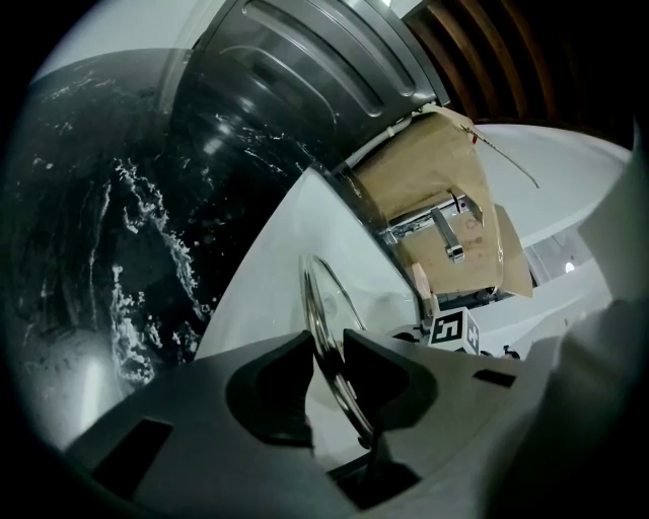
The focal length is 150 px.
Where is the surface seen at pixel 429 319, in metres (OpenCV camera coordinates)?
(0.181, 0.108, 0.225)

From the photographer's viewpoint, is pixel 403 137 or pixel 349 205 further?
pixel 403 137

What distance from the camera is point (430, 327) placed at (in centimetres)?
21.1

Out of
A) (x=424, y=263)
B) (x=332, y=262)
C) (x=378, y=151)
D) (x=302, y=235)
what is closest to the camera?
(x=302, y=235)

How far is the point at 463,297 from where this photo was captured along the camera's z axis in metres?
1.123

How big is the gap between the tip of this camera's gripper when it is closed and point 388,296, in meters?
0.340

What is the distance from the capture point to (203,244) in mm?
59

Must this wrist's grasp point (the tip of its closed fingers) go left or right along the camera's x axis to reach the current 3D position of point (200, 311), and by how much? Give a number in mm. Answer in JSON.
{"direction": "left", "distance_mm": 58}

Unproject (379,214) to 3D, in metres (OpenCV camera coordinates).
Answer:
(0.118, -0.094, 0.313)

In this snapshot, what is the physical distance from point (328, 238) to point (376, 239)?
3.56 inches

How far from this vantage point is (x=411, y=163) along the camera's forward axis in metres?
0.282

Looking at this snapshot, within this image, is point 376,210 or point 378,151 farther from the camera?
point 378,151

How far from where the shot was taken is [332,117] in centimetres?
29.8

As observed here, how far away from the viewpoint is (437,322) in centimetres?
20.4

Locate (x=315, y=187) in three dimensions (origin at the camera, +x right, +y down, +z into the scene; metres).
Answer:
(-0.014, -0.109, 0.223)

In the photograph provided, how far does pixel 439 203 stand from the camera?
0.813 ft

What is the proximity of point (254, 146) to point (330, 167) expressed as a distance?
12.6 centimetres

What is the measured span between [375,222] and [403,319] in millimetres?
291

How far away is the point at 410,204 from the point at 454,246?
0.544ft

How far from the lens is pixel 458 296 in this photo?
45.36 inches

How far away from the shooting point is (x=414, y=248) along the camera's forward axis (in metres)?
0.404

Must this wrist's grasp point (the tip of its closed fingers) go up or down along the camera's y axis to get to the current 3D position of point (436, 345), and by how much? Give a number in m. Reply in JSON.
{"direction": "down", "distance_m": 0.072}

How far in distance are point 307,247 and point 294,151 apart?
183 mm

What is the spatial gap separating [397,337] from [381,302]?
5.32 inches

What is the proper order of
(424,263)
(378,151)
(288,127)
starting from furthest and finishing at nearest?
(424,263) → (378,151) → (288,127)

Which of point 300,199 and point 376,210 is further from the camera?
point 376,210

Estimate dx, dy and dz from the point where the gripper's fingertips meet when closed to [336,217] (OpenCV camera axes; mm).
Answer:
(11, -123, 148)
